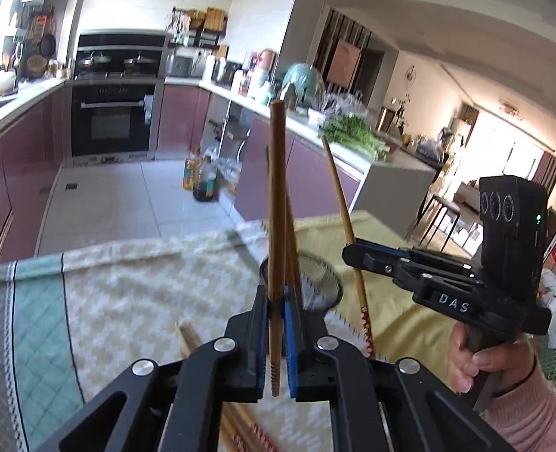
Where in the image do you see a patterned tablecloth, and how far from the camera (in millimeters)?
(120, 312), 264 millimeters

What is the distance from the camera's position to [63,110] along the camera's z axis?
1.465 metres

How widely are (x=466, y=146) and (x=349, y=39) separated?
4577 mm

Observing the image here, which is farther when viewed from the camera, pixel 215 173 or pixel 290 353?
pixel 215 173

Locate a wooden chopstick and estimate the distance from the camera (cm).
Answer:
(276, 204), 10.8 cm

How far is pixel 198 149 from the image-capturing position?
2305 millimetres

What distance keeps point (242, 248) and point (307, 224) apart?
16.2 cm

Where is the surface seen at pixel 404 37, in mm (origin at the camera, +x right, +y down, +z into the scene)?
(2102, -3096, 3177)

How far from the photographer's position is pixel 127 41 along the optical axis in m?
1.716

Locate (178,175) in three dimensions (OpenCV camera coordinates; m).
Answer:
(-0.862, -0.435, 2.157)

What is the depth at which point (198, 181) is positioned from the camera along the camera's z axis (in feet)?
6.130

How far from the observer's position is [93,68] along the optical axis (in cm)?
154.7

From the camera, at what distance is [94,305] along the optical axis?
255 millimetres

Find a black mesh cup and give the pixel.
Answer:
(320,287)

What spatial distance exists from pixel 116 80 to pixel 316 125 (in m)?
1.756

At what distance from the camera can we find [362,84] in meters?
3.890

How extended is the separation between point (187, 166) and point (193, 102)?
71.6 centimetres

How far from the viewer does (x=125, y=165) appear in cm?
206.4

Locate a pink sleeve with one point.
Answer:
(529,411)

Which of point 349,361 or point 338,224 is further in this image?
point 338,224

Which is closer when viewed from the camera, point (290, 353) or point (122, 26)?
point (290, 353)
